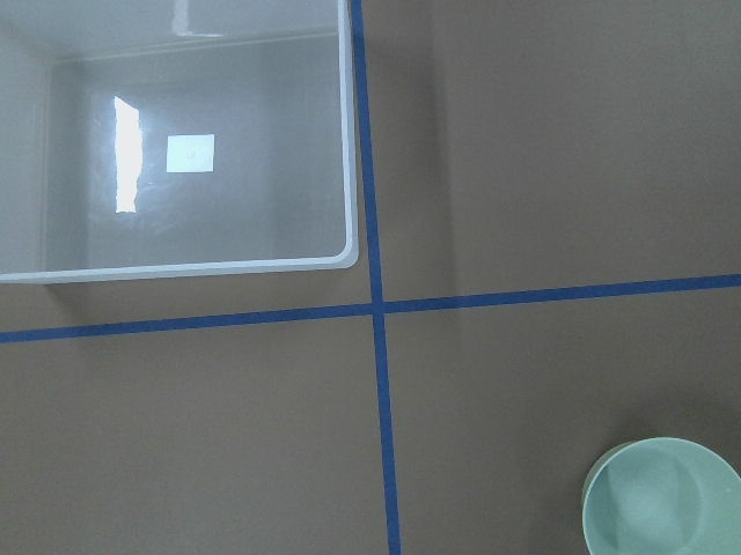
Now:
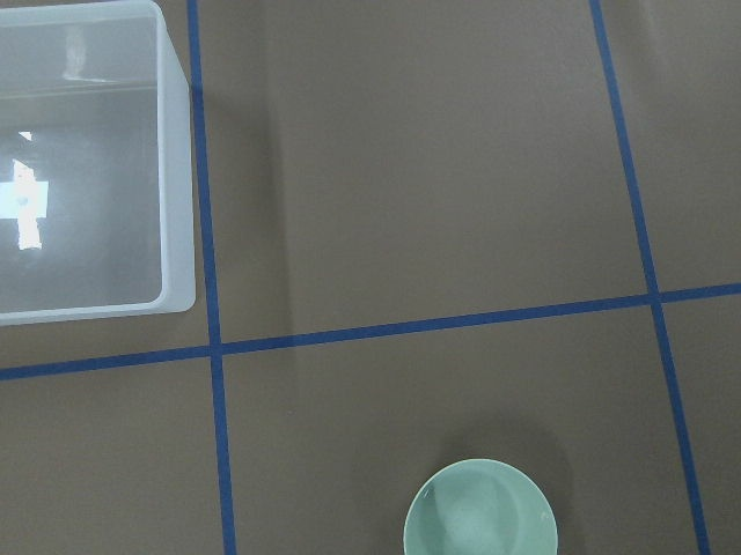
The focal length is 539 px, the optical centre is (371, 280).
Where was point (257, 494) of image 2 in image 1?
[419, 455]
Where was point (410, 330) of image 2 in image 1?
[585, 295]
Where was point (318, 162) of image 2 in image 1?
[487, 113]
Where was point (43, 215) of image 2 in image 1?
[210, 169]
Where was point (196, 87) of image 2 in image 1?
[357, 33]
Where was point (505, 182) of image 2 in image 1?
[699, 134]
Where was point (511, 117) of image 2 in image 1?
[708, 60]
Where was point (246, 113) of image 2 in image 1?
[410, 62]
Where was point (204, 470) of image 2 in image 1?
[366, 427]
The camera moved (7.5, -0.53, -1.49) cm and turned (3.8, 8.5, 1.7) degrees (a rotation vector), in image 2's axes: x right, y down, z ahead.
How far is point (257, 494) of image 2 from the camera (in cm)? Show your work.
Same point in image 1: (419, 455)
Lens distortion: small
Corrected for the turn = (419, 455) rotated by (-3.8, -8.5, -1.7) degrees = (345, 495)
Shift in x = 345 - 257 = 88 px
Pixels from centre = 345 - 371 = -26 px
Depth = (focal length * move right - pixels from centre * move ahead) / shift = (539 * 7.5 - (-26) * (-1.49)) / 88 = (4042.5 - 38.74) / 88 = 4003.76 / 88 = 45.5 cm
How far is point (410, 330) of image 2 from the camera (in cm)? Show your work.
Same point in image 1: (585, 295)
Lens distortion: small
Corrected for the turn = (585, 295) rotated by (-3.8, -8.5, -1.7) degrees = (498, 324)
Shift in x = 498 - 410 = 88 px
Pixels from centre = 498 - 371 = 127 px
Depth = (focal length * move right - pixels from centre * move ahead) / shift = (539 * 7.5 - 127 * (-1.49)) / 88 = (4042.5 - (-189.23)) / 88 = 4231.73 / 88 = 48.1 cm
